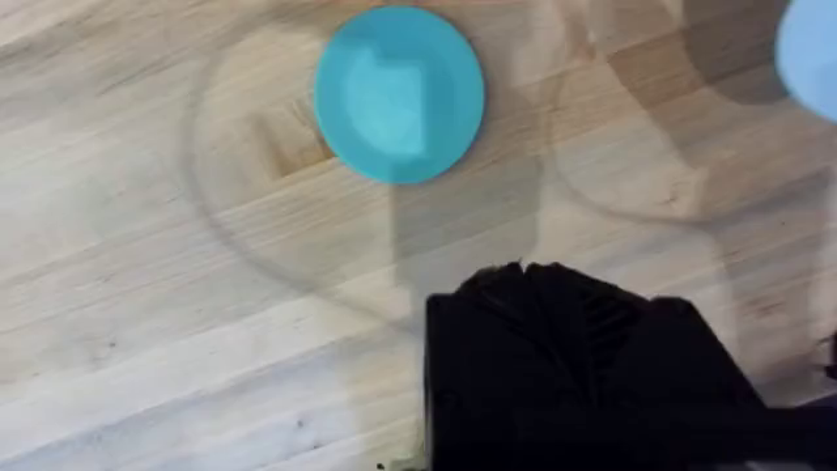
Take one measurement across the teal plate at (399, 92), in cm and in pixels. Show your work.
Physical size ~ 11.6 cm
Edges: (313, 94), (485, 94)
Size in pixels = 485 - 313 = 172 px
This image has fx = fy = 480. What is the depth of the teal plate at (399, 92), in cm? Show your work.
Distance = focal length * physical size / size in pixels = 480 * 11.6 / 172 = 32.4 cm
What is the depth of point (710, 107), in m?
0.347
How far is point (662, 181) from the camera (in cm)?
36.2
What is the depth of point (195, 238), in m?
0.350
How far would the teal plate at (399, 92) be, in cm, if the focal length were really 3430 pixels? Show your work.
Distance = focal length * physical size / size in pixels = 3430 * 11.6 / 172 = 231.3 cm
